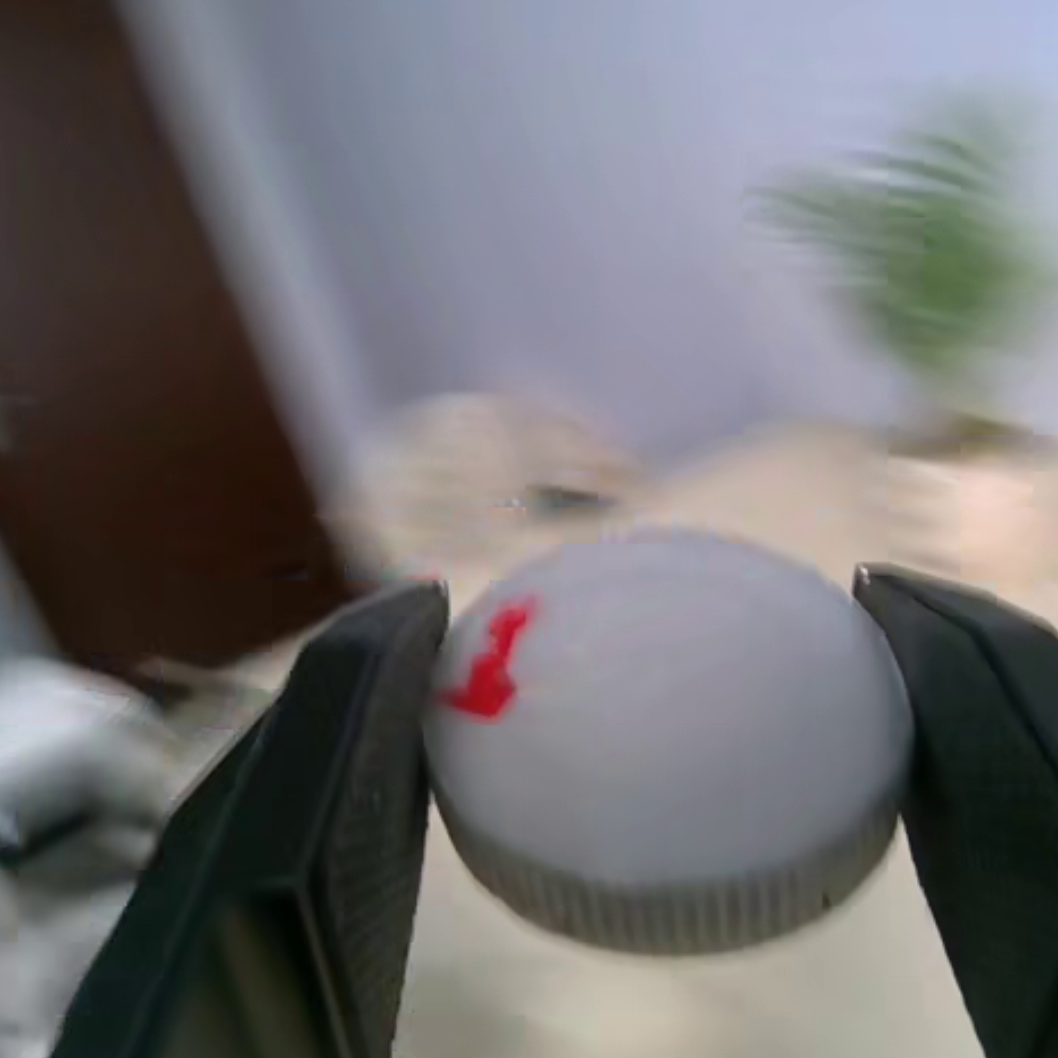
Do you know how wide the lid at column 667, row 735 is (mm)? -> Roughly 45 millimeters.
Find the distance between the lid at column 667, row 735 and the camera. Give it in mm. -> Roughly 81 millimeters.
